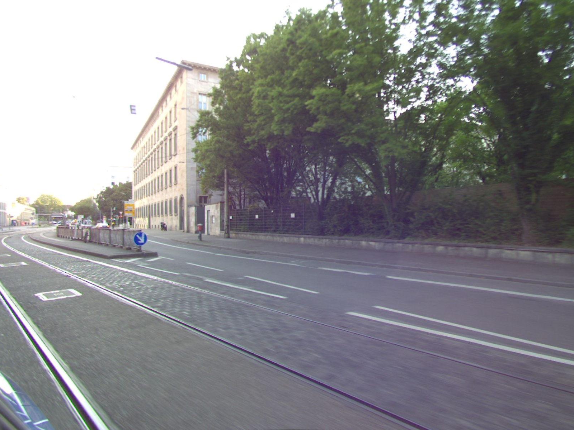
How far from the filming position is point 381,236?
58.0 ft

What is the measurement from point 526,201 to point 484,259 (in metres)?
2.44

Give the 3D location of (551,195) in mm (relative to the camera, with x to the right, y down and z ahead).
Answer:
(9352, -667, 12429)

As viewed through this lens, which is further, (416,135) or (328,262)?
(416,135)

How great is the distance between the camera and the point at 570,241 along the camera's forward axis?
11.6 meters

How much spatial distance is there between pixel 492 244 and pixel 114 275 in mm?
12944

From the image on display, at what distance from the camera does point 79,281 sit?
916cm

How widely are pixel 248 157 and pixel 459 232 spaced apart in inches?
565

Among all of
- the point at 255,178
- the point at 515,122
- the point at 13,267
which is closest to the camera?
the point at 515,122

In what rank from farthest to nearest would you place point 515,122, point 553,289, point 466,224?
point 466,224
point 515,122
point 553,289

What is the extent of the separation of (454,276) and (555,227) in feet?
20.2

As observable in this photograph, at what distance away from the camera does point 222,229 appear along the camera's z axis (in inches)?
1285

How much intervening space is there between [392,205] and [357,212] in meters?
2.77

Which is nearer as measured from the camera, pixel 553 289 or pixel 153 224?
pixel 553 289

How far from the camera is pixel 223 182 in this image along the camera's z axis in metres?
30.7

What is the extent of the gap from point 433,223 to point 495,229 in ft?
8.75

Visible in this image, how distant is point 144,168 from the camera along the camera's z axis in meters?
75.1

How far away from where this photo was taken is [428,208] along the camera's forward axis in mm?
15682

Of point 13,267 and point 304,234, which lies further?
point 304,234

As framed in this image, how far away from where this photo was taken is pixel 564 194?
13.8 meters

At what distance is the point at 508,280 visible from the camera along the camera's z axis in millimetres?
9423

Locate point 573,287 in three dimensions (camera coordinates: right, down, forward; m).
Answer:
(6.81, 1.69, 8.35)

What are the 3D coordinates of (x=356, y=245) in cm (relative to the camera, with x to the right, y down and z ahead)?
(348, 151, 1785)
